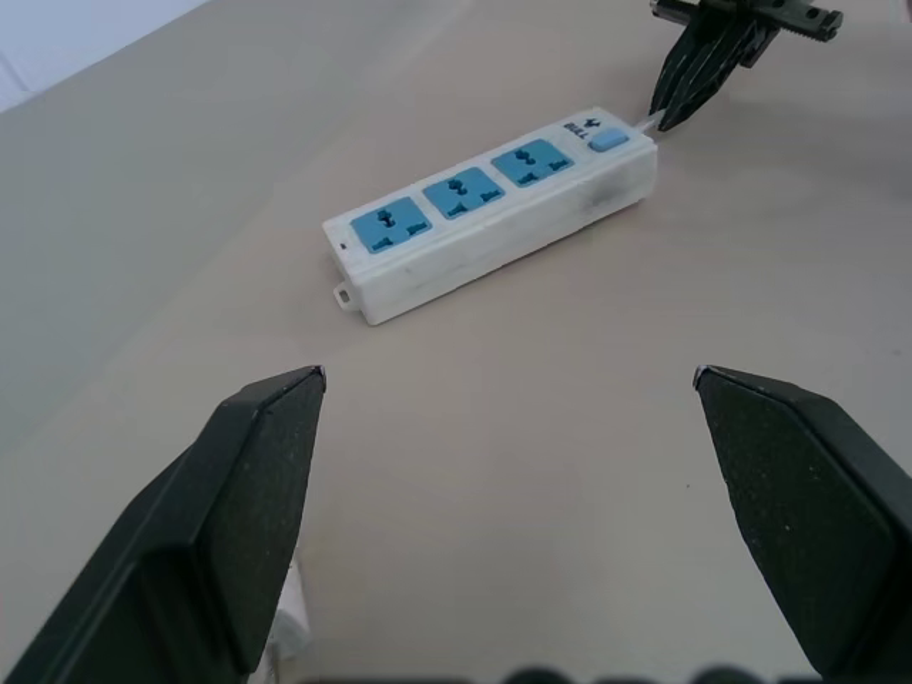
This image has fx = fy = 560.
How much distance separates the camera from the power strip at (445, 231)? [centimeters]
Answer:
The camera is separated from the power strip at (445, 231) by 26.7 cm.
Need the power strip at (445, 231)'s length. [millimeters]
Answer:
Taking its longest dimension, the power strip at (445, 231) measures about 172 mm.
